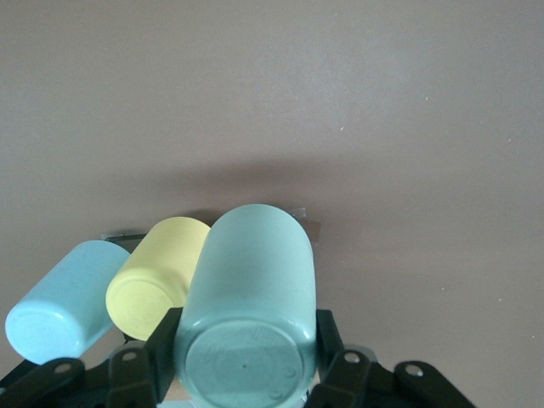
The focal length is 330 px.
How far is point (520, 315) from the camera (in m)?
0.383
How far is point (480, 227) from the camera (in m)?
0.360
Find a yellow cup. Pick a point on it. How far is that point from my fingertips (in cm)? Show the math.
Where the fingertips would meet: pixel (252, 325), depth ≈ 16.4 cm
Yellow cup: pixel (151, 284), depth ≈ 21.8 cm
Forward = object depth - fingertip depth = 21.8 - 16.4 = 5.4 cm
Right of the fingertips ≈ -7.1 cm
Down from the fingertips ≈ -0.7 cm
Distance = √(forward² + right² + down²) = √(5.4² + (-7.1)² + (-0.7)²) = 8.9 cm
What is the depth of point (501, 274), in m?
0.372
